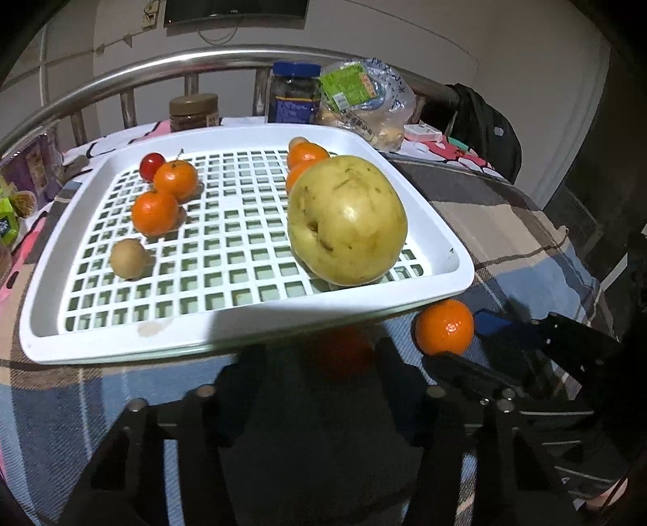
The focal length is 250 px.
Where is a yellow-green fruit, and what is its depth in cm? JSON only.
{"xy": [347, 218], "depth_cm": 10.5}
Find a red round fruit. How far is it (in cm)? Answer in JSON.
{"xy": [149, 165], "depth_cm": 17.4}
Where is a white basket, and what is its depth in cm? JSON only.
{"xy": [225, 282], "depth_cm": 14.0}
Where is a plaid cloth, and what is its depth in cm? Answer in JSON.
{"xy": [320, 453], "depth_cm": 10.1}
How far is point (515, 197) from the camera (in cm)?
38.1
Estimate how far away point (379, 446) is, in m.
0.107
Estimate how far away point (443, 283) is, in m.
0.137
